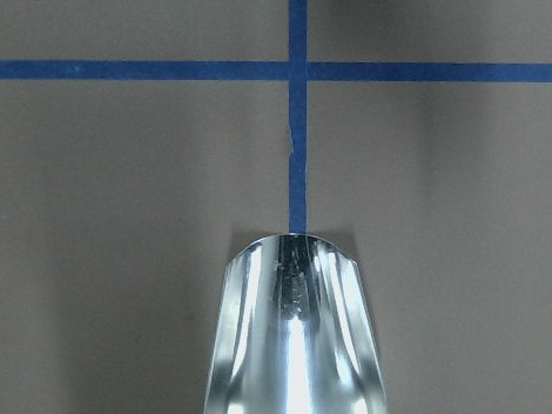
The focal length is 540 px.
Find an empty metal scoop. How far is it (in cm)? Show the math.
Pixel: (295, 386)
Opposite edges: (209, 379), (382, 379)
Size in the image = 382 - 209 = 173 px
True size ≈ 9.5 cm
Depth = focal length × true size / size in the image = 540 × 9.5 / 173 = 29.7 cm
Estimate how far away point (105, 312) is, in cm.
31.0
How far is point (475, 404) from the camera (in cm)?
32.6
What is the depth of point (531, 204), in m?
0.311
